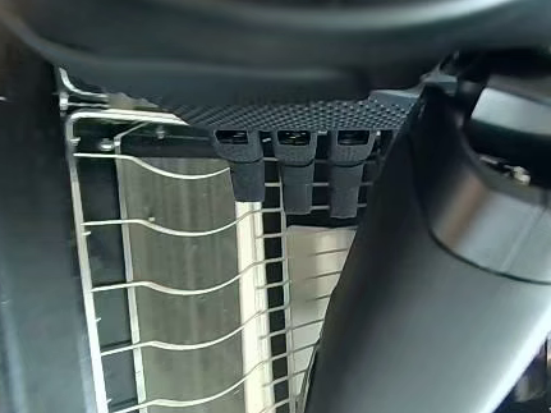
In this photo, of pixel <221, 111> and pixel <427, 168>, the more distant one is pixel <221, 111>.
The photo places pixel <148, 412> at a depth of 25.8 centimeters.
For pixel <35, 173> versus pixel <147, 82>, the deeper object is pixel <35, 173>.
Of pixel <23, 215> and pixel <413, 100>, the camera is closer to pixel <413, 100>.
